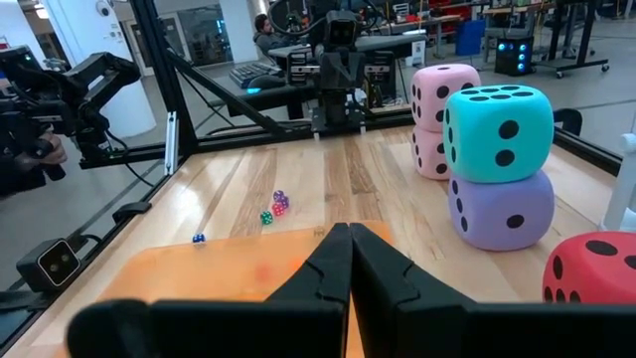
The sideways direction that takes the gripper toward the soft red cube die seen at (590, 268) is right.
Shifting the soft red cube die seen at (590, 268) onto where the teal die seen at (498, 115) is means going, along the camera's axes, 2.0 centimetres left, 11.5 centimetres up and 7.4 centimetres forward.
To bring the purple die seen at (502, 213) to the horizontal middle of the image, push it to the left.
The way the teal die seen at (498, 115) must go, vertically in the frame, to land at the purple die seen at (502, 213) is down.
